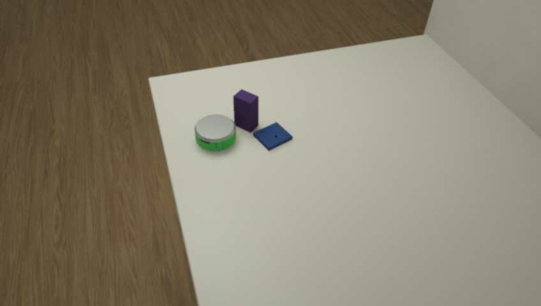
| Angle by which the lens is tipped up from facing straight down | 45° |
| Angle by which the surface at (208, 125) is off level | 0° |
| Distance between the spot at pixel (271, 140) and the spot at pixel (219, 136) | 4 in |
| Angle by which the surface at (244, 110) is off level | 90° |
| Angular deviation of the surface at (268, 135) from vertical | 90° |
